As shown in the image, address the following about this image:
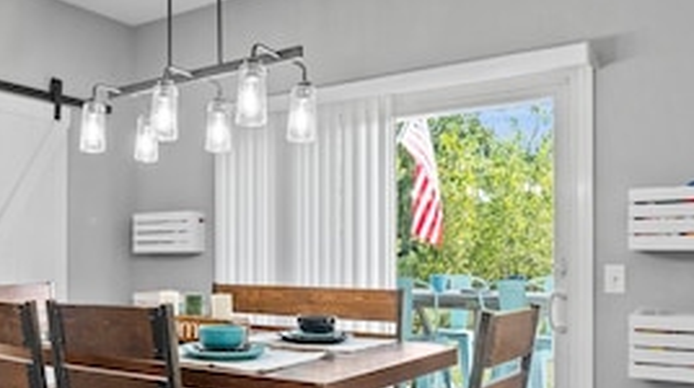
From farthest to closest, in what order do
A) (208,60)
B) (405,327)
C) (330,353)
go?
1. (208,60)
2. (405,327)
3. (330,353)

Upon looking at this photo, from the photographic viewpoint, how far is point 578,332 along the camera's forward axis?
3383 mm

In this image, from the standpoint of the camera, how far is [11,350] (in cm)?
213

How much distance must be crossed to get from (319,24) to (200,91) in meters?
0.84

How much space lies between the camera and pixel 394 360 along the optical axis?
2236mm

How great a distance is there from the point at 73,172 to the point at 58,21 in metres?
0.83

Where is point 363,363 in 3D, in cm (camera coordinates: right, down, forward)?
(4, 47, 219)

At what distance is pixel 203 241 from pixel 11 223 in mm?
1066

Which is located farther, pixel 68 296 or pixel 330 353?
pixel 68 296

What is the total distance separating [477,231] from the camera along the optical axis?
3.75 meters

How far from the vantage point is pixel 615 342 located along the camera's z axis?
3.33 m

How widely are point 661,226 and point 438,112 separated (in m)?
1.10

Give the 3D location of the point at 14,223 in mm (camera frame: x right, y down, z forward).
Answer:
(-1752, 143, 3887)

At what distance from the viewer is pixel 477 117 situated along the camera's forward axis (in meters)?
3.81

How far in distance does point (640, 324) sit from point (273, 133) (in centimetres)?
199

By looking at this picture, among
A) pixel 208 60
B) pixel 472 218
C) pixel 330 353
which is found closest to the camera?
pixel 330 353

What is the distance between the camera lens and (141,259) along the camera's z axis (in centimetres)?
460

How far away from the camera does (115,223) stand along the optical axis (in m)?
4.54

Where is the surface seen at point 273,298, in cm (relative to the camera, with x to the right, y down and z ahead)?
(-32, 45, 330)

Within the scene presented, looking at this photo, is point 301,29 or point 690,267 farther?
point 301,29

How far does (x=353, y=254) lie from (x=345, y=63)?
3.08 feet

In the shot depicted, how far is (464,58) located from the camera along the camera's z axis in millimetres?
3723

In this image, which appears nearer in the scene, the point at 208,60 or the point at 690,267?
the point at 690,267
